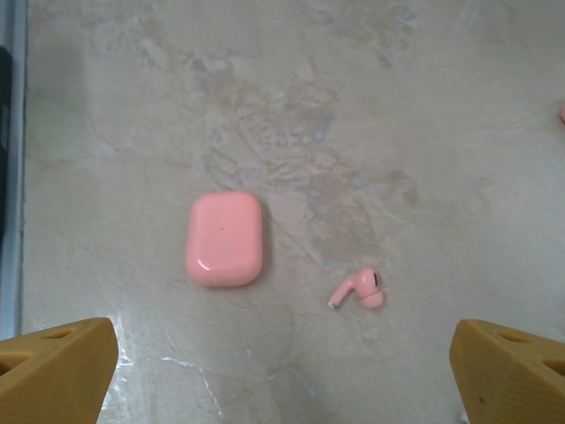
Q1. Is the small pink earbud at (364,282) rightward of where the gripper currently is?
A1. yes

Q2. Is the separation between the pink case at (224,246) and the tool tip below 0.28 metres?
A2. yes

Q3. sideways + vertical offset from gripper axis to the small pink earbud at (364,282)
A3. 0.045 metres to the right; 0.051 metres down

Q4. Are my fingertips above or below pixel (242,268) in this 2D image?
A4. below

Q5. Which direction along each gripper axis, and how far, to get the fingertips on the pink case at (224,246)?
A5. 0.034 metres to the left; 0.037 metres down; 0.102 metres forward

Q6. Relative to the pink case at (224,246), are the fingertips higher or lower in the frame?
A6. lower

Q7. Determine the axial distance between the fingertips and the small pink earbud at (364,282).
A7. roughly 0.088 metres

